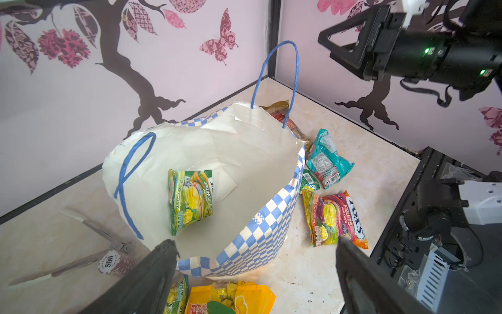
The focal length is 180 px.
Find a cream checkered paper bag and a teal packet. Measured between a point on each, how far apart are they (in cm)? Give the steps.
Cream checkered paper bag: pixel (238, 142), depth ≈ 43.4 cm
Teal packet: pixel (330, 166), depth ≈ 54.1 cm
Difference in the image plane ≈ 28.2 cm
Depth difference = 54.1 − 43.4 = 10.7 cm
Distance = √(difference in the image plane² + depth difference²) = √(28.2² + 10.7²) = 30.2 cm
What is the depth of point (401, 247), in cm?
41.7
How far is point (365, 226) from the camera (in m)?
0.459
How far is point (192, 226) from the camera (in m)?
0.445
